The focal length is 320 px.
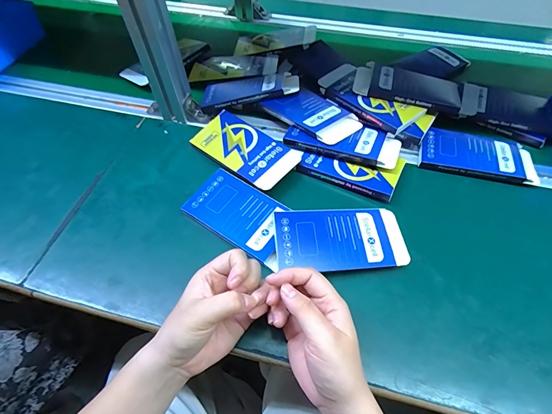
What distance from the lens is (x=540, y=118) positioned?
0.476 meters

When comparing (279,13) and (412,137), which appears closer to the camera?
(412,137)

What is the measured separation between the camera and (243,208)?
0.407 m

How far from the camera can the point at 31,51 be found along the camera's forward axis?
2.213 ft

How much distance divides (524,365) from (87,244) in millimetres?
496

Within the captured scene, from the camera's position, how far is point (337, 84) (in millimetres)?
503

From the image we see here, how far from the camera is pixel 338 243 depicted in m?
0.371

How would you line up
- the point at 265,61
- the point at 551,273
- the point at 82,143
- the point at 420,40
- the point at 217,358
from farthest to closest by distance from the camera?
1. the point at 420,40
2. the point at 265,61
3. the point at 82,143
4. the point at 551,273
5. the point at 217,358

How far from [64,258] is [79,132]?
0.217 metres

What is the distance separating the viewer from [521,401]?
293 millimetres

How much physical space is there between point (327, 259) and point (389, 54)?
0.450m

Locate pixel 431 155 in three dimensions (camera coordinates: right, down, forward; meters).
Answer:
(0.217, -0.072, 0.446)

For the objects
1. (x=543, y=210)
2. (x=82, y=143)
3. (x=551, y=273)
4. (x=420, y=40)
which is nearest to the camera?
(x=551, y=273)

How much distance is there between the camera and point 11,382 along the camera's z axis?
53.5 cm

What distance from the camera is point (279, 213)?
1.268ft

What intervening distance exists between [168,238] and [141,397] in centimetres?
17.7

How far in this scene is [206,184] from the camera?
1.404ft

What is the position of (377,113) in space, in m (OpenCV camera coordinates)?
(0.147, -0.135, 0.466)

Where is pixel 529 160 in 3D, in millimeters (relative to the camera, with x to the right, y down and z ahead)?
(359, -66, 445)

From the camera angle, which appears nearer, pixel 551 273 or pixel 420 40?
pixel 551 273

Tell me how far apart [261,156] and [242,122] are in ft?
0.294

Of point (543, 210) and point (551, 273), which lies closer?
point (551, 273)

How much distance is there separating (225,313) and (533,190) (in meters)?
0.425
